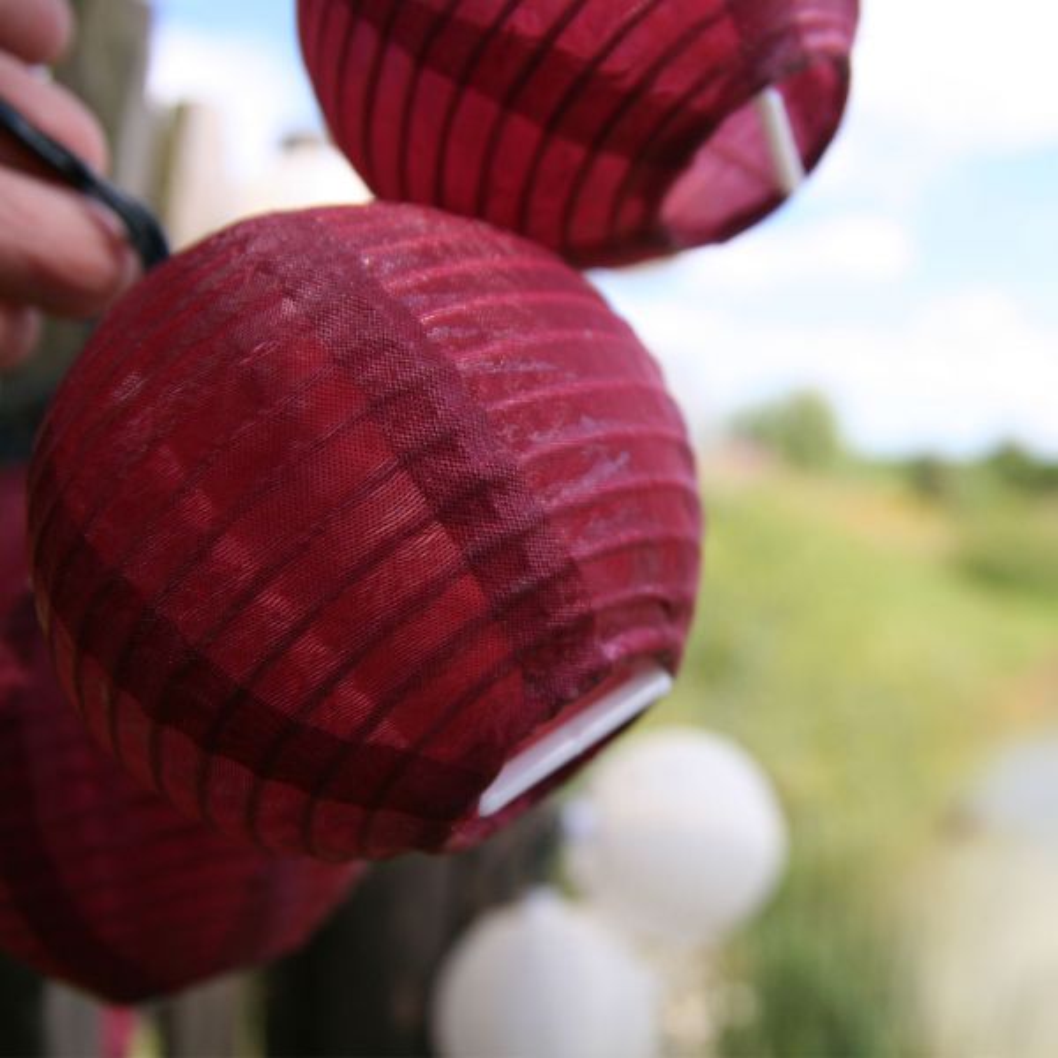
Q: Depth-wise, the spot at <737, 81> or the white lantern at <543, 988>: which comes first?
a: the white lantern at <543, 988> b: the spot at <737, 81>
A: b
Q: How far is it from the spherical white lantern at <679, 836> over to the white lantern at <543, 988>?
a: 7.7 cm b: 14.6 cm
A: a
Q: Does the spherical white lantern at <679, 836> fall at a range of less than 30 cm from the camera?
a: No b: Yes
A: a
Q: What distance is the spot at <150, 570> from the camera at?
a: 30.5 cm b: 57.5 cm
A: a
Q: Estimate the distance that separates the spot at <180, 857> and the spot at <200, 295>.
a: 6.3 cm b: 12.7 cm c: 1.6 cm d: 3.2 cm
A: b
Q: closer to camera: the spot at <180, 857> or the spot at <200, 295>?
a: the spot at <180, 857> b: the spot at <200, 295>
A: b
